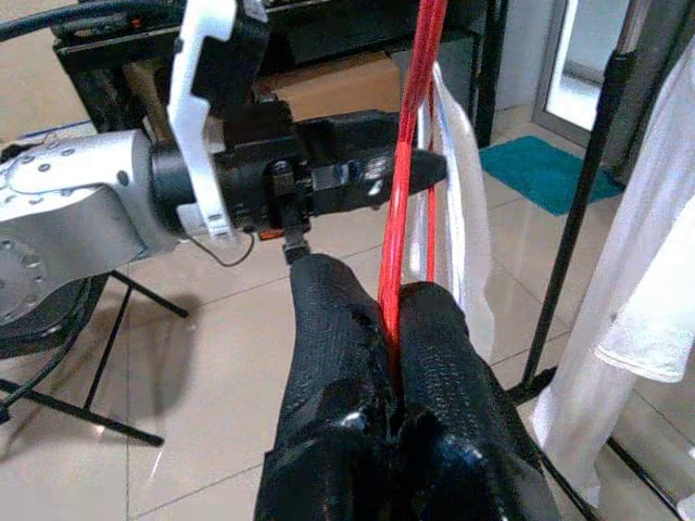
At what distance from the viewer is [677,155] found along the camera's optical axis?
0.48 metres

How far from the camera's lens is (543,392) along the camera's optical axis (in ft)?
2.94

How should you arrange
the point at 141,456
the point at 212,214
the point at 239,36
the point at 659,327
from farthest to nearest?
the point at 141,456 → the point at 659,327 → the point at 212,214 → the point at 239,36

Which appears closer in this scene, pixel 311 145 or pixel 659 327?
pixel 311 145

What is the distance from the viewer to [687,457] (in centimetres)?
85.5

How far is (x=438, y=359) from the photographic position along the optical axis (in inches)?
2.63

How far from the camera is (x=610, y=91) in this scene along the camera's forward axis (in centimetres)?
58.2

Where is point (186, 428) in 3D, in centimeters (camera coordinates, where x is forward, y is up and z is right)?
(98.0, -38.9, -35.7)

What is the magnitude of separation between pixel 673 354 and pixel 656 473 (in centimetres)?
58.4

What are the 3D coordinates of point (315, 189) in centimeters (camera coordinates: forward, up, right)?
(19.7, 2.9, -1.4)

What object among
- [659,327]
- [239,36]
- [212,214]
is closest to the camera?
[239,36]

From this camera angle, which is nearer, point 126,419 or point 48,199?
point 48,199

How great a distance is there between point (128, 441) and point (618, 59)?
1154 millimetres

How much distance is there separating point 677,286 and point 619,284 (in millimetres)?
214

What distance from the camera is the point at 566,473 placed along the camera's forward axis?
823 mm

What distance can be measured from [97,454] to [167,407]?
17.1cm

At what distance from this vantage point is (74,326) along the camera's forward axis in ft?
2.73

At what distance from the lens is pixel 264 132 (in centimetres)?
19.3

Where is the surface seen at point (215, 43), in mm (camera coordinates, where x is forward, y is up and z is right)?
(138, 67, -41)

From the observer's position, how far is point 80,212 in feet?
0.59

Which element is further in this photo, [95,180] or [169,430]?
[169,430]

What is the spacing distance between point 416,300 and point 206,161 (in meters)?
0.12

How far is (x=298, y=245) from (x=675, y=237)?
0.37 m
